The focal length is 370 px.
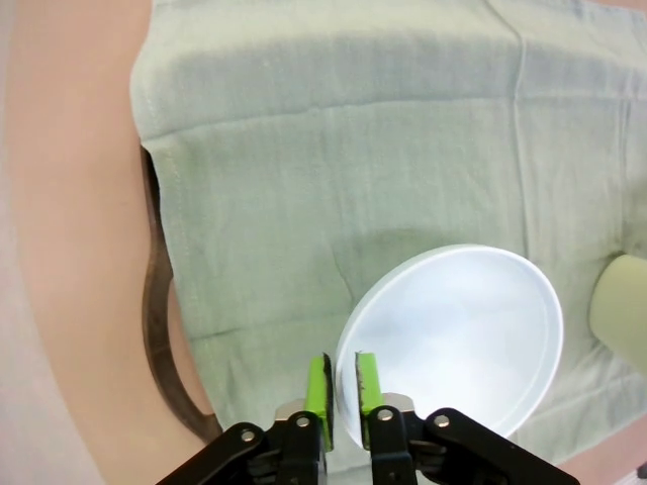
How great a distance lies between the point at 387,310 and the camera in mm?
158

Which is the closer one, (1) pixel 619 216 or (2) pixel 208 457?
(2) pixel 208 457

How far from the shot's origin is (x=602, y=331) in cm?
21.9

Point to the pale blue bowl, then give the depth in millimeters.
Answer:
(465, 322), 166 millimeters

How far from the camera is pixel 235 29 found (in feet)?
0.524

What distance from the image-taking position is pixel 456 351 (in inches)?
6.69

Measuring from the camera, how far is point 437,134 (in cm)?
18.3

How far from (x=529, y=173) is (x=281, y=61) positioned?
16.0 cm

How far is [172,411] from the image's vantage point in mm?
192

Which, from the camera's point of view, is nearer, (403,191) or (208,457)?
(208,457)

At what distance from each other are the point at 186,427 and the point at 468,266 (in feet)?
0.602

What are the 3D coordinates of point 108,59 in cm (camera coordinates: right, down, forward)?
(-11.1, -10.2, 15.4)

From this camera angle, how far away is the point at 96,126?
0.521ft

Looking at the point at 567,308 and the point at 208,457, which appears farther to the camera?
the point at 567,308

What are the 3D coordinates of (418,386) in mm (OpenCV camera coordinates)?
(50, 68, 170)

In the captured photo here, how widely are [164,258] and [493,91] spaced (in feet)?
0.676

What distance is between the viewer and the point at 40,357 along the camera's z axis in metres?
0.172

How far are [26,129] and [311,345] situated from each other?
0.670 feet
